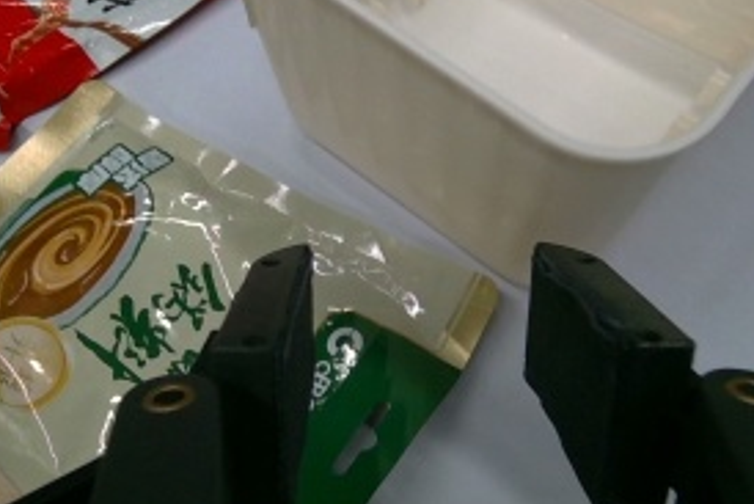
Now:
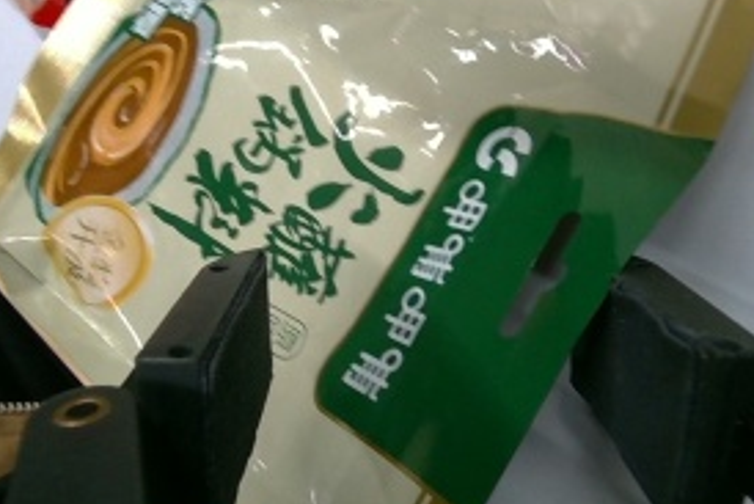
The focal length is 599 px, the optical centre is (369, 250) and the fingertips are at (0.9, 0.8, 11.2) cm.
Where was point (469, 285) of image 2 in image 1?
[315, 435]
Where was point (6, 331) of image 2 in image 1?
out of view
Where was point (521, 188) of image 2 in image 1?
[353, 375]
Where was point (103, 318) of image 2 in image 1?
[20, 418]
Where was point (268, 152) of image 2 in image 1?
[178, 307]
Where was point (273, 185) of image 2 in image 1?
[179, 333]
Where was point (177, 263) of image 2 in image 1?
[91, 380]
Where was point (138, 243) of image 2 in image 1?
[61, 361]
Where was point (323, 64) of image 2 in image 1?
[229, 250]
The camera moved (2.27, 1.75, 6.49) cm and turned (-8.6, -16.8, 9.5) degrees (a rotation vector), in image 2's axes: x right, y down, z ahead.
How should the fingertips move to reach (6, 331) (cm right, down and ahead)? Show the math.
In image 1: out of view, so can't triangulate
Estimated depth ≈ 25.0 cm
Right of the camera ≈ -15.3 cm
Down from the camera ≈ 3.4 cm
From the fingertips = (right, down, depth) - fingertips = (-15.3, 3.4, 25.0) - (0.9, 0.8, 11.2) = (-16.2, 2.6, 13.8) cm
Between the fingers? no
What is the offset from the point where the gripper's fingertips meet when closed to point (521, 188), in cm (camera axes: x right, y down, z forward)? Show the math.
In image 1: (353, 375)
Lens distortion: small
Corrected for the turn = (353, 375) rotated by (8.6, 16.8, -9.5) degrees = (545, 272)
Disparity in y = 272 - 188 = 84 px
Pixels from centre = 272 - 250 = 22 px
Depth = (focal length × move down - pixels from centre × move ahead) / disparity = (599 × 1.75 - 22 × 6.49) / 84 = (1048.25 - 142.78) / 84 = 905.47 / 84 = 10.8 cm
Right of the camera = (x - centre x) × depth / focal length = (521 - 369) × 10.8 / 599 = 2.7 cm
Down from the camera = (y - centre y) × depth / focal length = (188 - 250) × 10.8 / 599 = -1.1 cm
From the fingertips = (right, down, depth) - fingertips = (2.7, -1.1, 10.8) - (0.9, 0.8, 11.2) = (1.8, -1.9, -0.4) cm
Between the fingers? no
